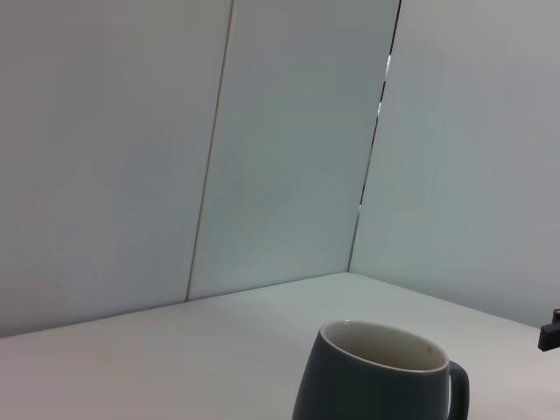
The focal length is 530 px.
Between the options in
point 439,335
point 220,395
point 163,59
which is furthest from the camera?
point 439,335

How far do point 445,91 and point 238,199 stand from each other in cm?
43.5

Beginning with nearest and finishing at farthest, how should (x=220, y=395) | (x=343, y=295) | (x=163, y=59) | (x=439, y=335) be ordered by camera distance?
(x=220, y=395), (x=163, y=59), (x=439, y=335), (x=343, y=295)

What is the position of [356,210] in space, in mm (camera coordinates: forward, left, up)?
(945, -146, 3)

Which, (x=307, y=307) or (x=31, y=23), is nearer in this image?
(x=31, y=23)

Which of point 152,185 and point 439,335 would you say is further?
point 439,335

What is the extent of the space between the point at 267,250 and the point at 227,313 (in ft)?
0.49

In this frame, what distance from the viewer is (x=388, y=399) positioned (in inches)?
11.48

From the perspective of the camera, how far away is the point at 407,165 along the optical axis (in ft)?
3.05

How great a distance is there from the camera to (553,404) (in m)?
0.51

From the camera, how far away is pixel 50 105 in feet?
1.49

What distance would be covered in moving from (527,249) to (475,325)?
0.558 feet

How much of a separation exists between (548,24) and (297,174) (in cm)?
43.9

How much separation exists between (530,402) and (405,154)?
1.679ft

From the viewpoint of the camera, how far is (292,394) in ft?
1.45

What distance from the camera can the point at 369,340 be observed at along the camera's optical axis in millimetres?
361

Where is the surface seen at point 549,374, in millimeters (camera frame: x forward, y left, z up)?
(586, -300, -178)

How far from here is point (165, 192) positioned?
0.57m

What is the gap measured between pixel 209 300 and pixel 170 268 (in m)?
0.09

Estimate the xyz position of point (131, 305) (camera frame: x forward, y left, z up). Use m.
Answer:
(0.573, 0.152, -0.100)

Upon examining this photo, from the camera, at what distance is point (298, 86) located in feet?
2.37

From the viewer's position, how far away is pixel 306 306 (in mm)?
706

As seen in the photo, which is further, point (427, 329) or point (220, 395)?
point (427, 329)
